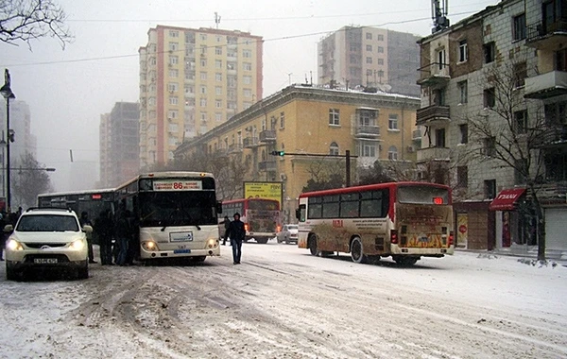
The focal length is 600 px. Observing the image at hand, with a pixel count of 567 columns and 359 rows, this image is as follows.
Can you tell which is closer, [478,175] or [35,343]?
[35,343]

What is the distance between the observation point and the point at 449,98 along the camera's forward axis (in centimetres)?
4341

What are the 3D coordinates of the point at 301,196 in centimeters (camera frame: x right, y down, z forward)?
(89, 79, 2903)

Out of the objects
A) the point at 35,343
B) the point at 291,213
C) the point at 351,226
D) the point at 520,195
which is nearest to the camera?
the point at 35,343

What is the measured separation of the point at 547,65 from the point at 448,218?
17.2 m

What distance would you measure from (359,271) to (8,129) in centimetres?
2586

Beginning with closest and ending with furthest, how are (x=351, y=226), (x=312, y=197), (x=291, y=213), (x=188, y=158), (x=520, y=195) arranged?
(x=351, y=226) → (x=312, y=197) → (x=520, y=195) → (x=291, y=213) → (x=188, y=158)

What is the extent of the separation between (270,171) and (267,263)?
148 feet

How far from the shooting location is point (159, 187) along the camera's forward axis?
19.6 meters

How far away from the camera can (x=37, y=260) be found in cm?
1429

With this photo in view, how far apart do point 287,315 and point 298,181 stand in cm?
5179

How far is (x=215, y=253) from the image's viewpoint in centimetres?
1956

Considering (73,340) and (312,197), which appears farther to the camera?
(312,197)

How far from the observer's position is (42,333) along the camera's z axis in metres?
8.31

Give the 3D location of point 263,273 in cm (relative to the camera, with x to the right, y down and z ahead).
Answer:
(-58, 267, 1714)

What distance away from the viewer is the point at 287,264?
21.2 metres

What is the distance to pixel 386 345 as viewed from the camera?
7.78m

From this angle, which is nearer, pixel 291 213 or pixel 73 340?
pixel 73 340

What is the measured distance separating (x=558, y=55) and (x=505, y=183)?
818cm

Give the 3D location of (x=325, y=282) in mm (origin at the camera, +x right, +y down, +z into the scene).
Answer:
(1042, 2564, 14969)

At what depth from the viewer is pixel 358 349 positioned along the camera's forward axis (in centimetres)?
750

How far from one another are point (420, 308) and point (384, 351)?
393 centimetres

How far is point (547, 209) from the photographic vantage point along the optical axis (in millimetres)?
34219
